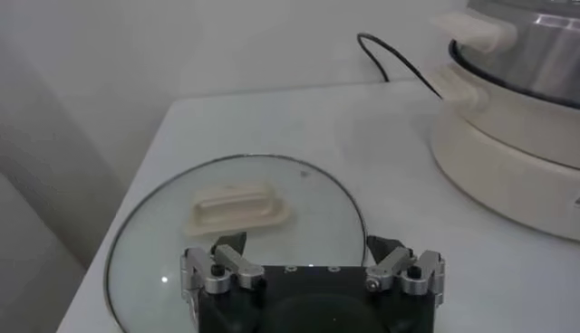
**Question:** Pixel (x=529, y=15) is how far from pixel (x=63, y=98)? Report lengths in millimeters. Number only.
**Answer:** 750

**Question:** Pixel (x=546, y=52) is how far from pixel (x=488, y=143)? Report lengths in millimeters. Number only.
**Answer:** 101

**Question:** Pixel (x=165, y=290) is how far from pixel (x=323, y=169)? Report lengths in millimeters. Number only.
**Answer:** 251

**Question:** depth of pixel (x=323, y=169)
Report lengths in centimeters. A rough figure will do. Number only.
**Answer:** 43

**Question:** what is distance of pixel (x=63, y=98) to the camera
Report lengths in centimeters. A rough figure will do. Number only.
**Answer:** 60

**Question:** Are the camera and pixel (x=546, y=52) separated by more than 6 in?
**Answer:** yes

